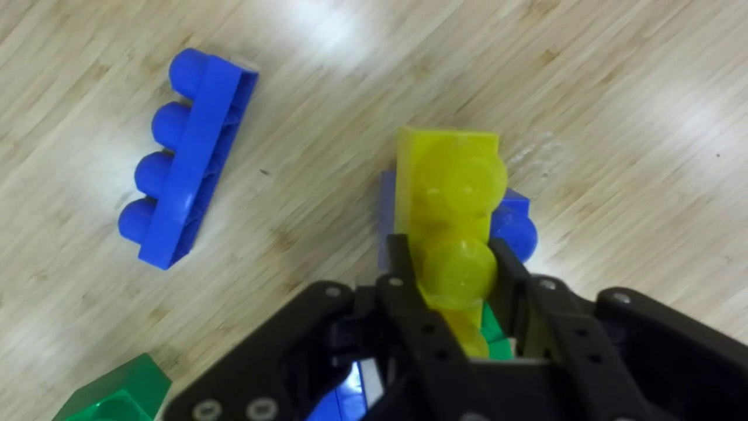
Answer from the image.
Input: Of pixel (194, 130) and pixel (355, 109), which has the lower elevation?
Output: It's pixel (355, 109).
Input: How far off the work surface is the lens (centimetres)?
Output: The camera is at 27.1 centimeters.
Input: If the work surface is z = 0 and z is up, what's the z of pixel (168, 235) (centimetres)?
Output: Its height is 3.3 centimeters.
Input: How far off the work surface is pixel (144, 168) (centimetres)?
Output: It's 2.5 centimeters up.
